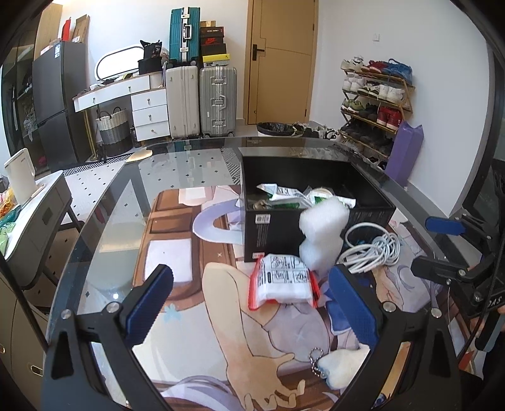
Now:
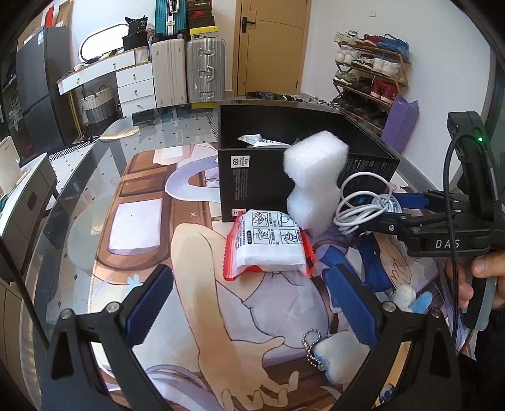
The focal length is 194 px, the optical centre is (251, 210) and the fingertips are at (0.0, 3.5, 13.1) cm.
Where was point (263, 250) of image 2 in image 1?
[279, 288]
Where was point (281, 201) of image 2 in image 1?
[294, 246]
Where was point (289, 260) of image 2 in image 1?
[299, 295]
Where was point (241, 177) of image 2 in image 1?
[263, 229]
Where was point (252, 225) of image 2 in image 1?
[271, 267]
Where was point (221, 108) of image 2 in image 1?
[243, 159]
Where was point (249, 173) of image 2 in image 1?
[269, 227]
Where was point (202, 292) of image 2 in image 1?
[230, 319]
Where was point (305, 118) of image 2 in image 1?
[315, 167]
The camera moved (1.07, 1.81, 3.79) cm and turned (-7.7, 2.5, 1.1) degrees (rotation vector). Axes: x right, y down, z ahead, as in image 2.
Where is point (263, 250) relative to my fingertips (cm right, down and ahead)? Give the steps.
Same point in image 1: (279, 288)
Lens distortion: small
Without the rotation = (279, 288) rotated by (7.7, -2.5, -1.1) degrees = (271, 258)
Shift in x = 271 - 263 = 8 px, too small to triangulate
Depth by eye ~ 13.0 cm
Right of the camera = (x - centre x) * depth / focal length = (263 - 251) * 13.0 / 194 = 0.8 cm
Down from the camera = (y - centre y) * depth / focal length = (250 - 210) * 13.0 / 194 = 2.7 cm
From the fingertips = (right, down, depth) - fingertips = (0.8, 2.7, 13.0) - (0.0, 3.5, 13.1) = (0.8, -0.8, -0.1) cm
Between the fingers? yes
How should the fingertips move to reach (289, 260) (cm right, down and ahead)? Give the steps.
Same point in image 1: (299, 295)
Lens distortion: small
Without the rotation = (299, 295) rotated by (7.7, -2.5, -1.1) degrees = (289, 264)
Shift in y = 264 - 260 = 4 px, too small to triangulate
Depth by eye ~ 12.8 cm
Right of the camera ~ 2.6 cm
Down from the camera ~ 3.5 cm
From the fingertips = (right, down, depth) - fingertips = (2.6, 3.5, 12.8) - (0.0, 3.5, 13.1) = (2.6, 0.0, -0.3) cm
Between the fingers? maybe
